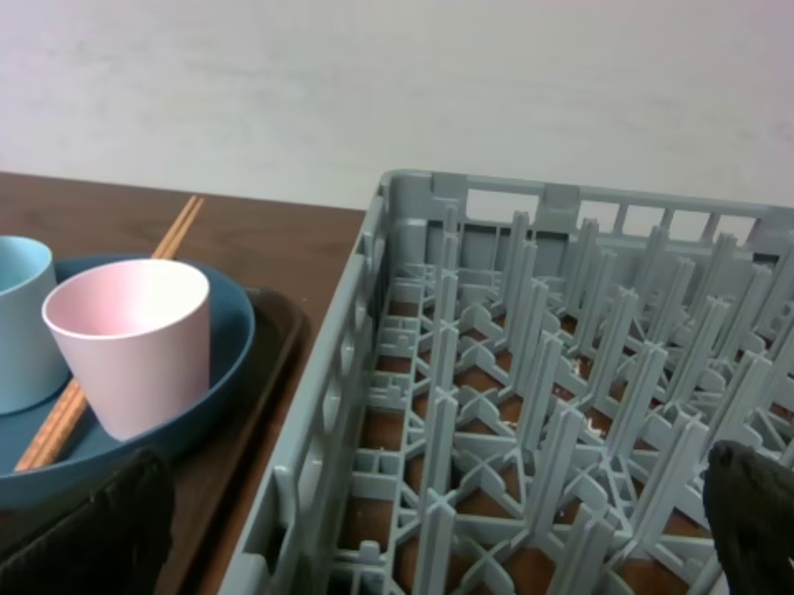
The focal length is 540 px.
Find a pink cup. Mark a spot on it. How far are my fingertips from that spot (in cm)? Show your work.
Where the fingertips would meet: pixel (425, 492), depth ≈ 9.5 cm
Pink cup: pixel (124, 314), depth ≈ 30.3 cm
Forward = object depth - fingertip depth = 30.3 - 9.5 = 20.8 cm
Right of the fingertips ≈ -17.1 cm
Down from the fingertips ≈ -2.4 cm
Straight-line distance = √(forward² + right² + down²) = √(20.8² + (-17.1)² + (-2.4)²) = 27.0 cm
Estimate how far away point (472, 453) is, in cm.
29.7
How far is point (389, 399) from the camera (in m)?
0.336
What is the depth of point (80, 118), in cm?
58.0
